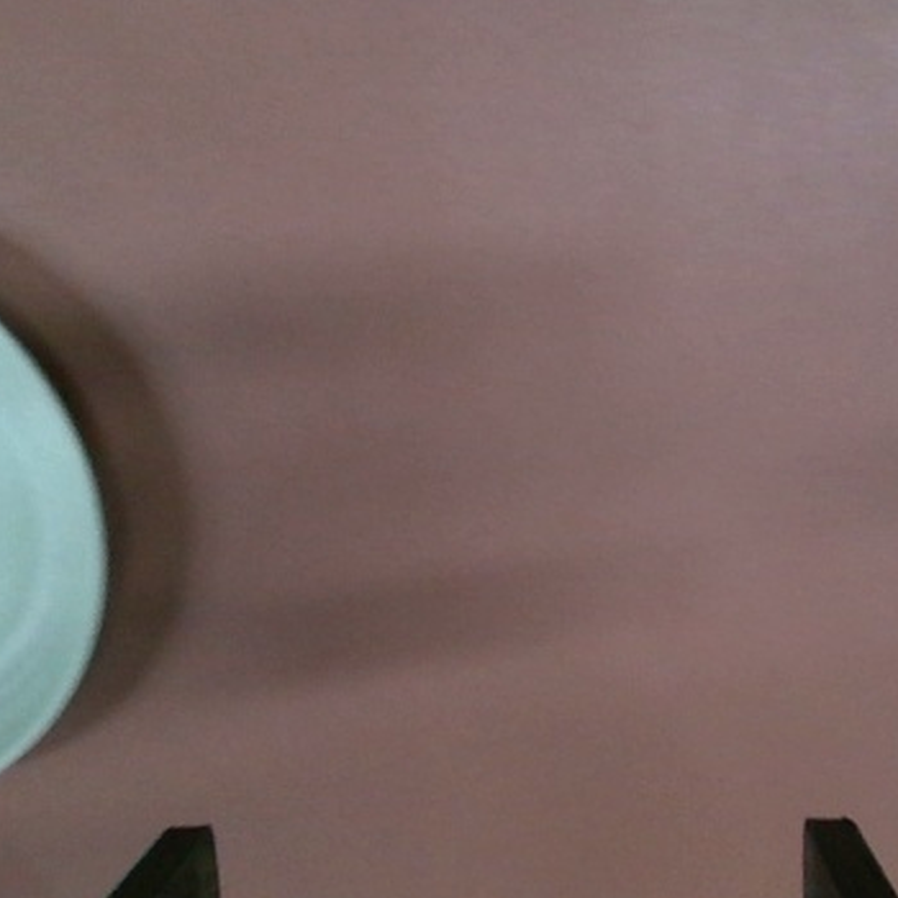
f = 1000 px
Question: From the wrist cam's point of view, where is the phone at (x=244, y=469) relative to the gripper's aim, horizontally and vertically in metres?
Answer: Can't see any phone

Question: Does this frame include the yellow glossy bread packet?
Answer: No

Question: How far ahead of the fingertips, in the direction they point, is the pale green plate in metres?
Answer: 0.161 m

